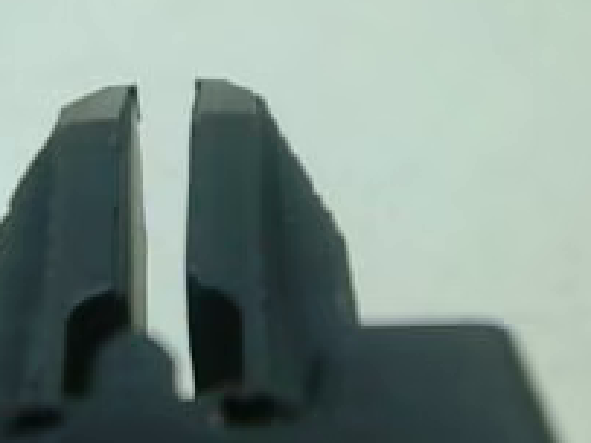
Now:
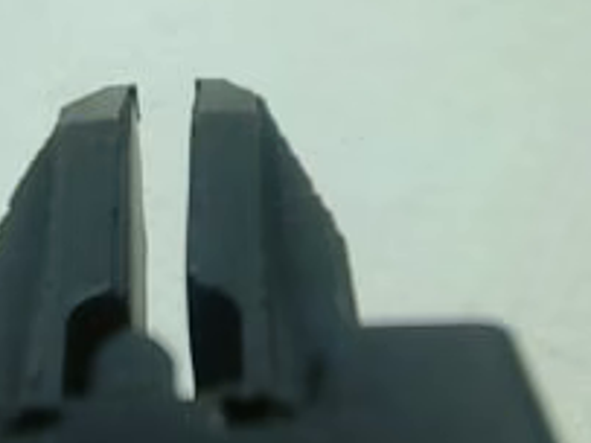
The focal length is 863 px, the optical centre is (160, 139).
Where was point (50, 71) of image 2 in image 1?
[65, 53]
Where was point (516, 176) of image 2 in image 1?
[504, 165]
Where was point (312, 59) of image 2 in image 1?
[314, 48]
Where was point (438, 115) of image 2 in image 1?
[432, 105]
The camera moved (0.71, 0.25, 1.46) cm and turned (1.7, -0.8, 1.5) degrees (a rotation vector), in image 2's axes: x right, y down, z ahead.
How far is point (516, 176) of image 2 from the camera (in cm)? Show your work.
In image 1: (504, 165)
Lens distortion: small
Without the rotation = (504, 165) rotated by (-1.7, 0.8, -1.5) degrees = (519, 182)
Parallax in y = 182 - 176 = 6 px, too small to triangulate
Estimated depth: about 28.0 cm
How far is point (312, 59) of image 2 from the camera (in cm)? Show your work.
In image 1: (314, 48)
Lens distortion: small
Without the rotation = (314, 48) rotated by (-1.7, 0.8, -1.5) degrees = (324, 69)
Parallax in x = 324 - 312 = 12 px
Pixels from centre = 324 - 160 = 164 px
Depth = (focal length * move right - pixels from centre * move ahead) / parallax = (863 * 0.71 - 164 * 1.46) / 12 = (612.73 - 239.44) / 12 = 373.29 / 12 = 31.1 cm
